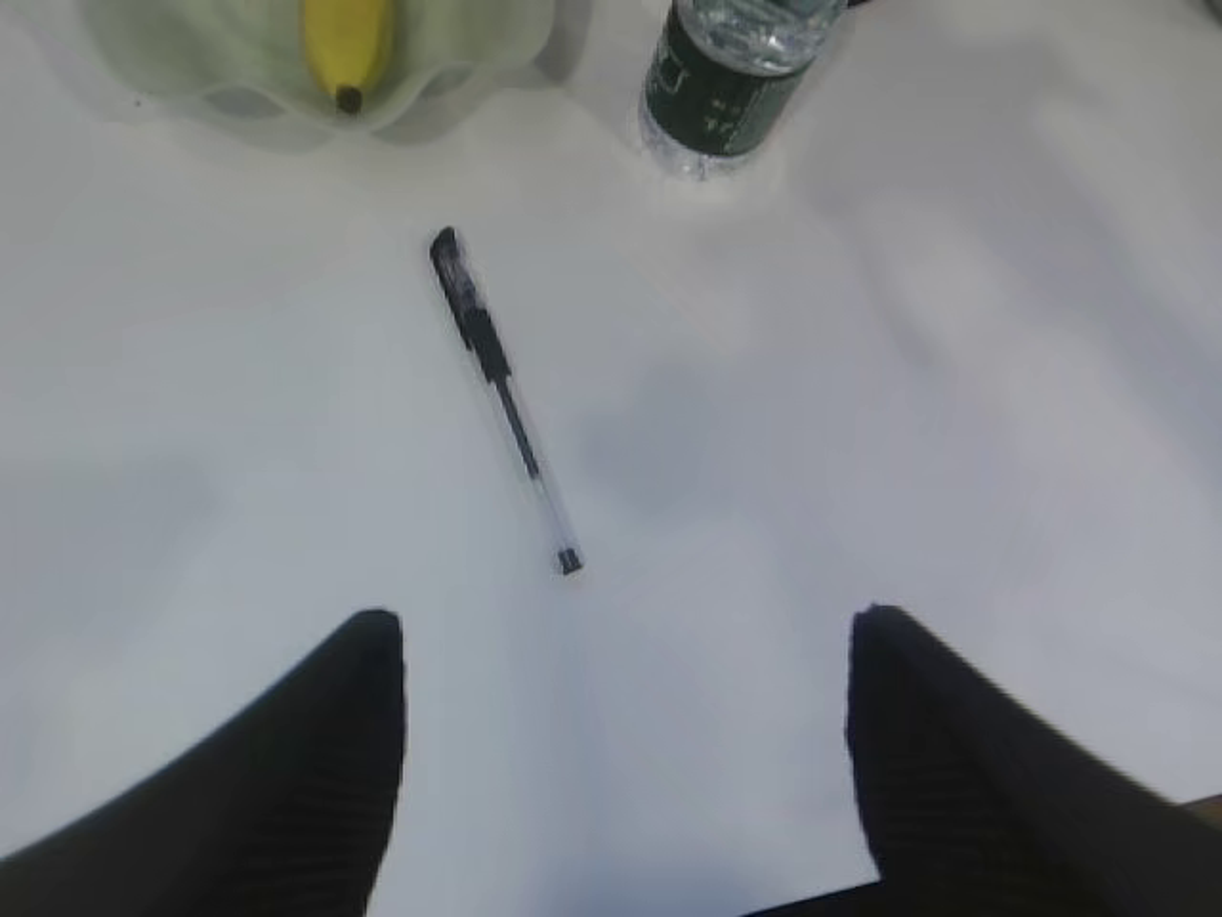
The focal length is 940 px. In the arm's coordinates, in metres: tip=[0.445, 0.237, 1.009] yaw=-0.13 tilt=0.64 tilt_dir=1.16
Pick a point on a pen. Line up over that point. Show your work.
Pen: pixel (472, 319)
Where the gripper would land: (490, 666)
Error right in the picture ≈ -0.013 m
Error up in the picture ≈ 0.136 m
Picture right, in the arm's axes = (cos(yaw), sin(yaw)) = (cos(-0.13), sin(-0.13)) = (0.992, -0.130)
Picture up, in the arm's axes = (-sin(yaw), cos(yaw)) = (0.130, 0.992)
Move = error right × picture right + error up × picture up = -0.013 × (0.992, -0.130) + 0.136 × (0.130, 0.992) = (0.005, 0.137) m
Goal = tip + move = (0.445, 0.237) + (0.005, 0.137) = (0.450, 0.374) m
Length of the move = √(0.005² + 0.137²) = 0.137 m
Lined up already (within 0.02 m)? 0.137 ≥ 0.02, so no
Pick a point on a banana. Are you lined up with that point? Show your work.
Banana: pixel (346, 33)
Where the gripper would land: (490, 666)
Error right in the picture ≈ -0.066 m
Error up in the picture ≈ 0.233 m
Picture right, in the arm's axes = (cos(yaw), sin(yaw)) = (cos(-0.13), sin(-0.13)) = (0.992, -0.130)
Picture up, in the arm's axes = (-sin(yaw), cos(yaw)) = (0.130, 0.992)
Move = error right × picture right + error up × picture up = -0.066 × (0.992, -0.130) + 0.233 × (0.130, 0.992) = (-0.035, 0.240) m
Goal = tip + move = (0.445, 0.237) + (-0.035, 0.240) = (0.410, 0.477) m
Length of the move = √((-0.035)² + 0.240²) = 0.243 m
Lined up (within 0.02 m)? 0.243 ≥ 0.02, so no
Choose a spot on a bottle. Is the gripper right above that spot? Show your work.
Bottle: pixel (732, 58)
Where the gripper would land: (490, 666)
Error right in the picture ≈ 0.073 m
Error up in the picture ≈ 0.214 m
Picture right, in the arm's axes = (cos(yaw), sin(yaw)) = (cos(-0.13), sin(-0.13)) = (0.992, -0.130)
Picture up, in the arm's axes = (-sin(yaw), cos(yaw)) = (0.130, 0.992)
Move = error right × picture right + error up × picture up = 0.073 × (0.992, -0.130) + 0.214 × (0.130, 0.992) = (0.100, 0.203) m
Goal = tip + move = (0.445, 0.237) + (0.100, 0.203) = (0.545, 0.440) m
Length of the move = √(0.100² + 0.203²) = 0.226 m
Lined up (within 0.02 m)? 0.226 ≥ 0.02, so no
